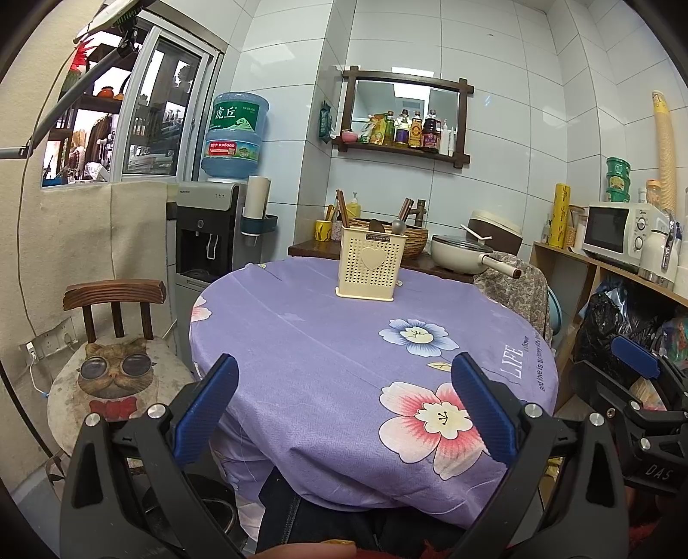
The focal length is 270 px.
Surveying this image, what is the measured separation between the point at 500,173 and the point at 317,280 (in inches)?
50.02

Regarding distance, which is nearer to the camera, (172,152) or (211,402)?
(211,402)

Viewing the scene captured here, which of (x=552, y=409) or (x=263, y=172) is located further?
(x=263, y=172)

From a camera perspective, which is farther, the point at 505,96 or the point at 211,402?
the point at 505,96

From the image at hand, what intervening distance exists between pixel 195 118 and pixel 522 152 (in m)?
1.770

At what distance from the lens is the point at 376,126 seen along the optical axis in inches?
49.74

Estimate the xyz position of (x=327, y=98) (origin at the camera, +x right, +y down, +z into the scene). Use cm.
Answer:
(-8.5, -94.4, 115.7)

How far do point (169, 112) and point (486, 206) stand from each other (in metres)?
1.730

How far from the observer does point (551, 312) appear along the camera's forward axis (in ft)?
3.315

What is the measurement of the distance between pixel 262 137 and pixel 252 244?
0.536 meters

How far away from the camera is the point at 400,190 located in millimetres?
1399

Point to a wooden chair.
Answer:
(115, 343)

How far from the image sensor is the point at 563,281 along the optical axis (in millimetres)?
1161

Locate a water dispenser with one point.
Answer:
[215, 231]

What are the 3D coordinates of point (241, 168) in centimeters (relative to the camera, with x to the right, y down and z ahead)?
(-43.0, -46.0, 97.8)

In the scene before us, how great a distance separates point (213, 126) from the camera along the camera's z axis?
34.30 inches

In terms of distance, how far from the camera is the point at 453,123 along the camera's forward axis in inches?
48.43

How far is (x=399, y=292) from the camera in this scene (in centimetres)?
67.3

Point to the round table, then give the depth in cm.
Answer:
[327,343], 38.4 cm

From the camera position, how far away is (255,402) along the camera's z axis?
0.801 feet

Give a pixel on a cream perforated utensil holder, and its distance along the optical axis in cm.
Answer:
(370, 266), 57.6 cm
